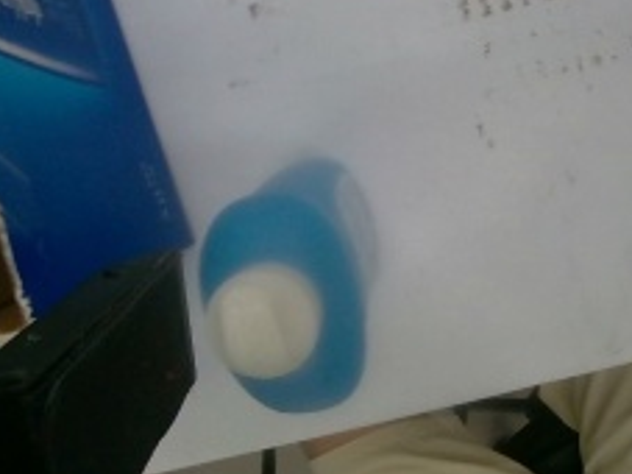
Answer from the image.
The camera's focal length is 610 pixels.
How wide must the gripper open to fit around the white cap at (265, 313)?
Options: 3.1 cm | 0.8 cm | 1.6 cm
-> 3.1 cm
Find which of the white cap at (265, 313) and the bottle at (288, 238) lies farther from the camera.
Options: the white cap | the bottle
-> the bottle
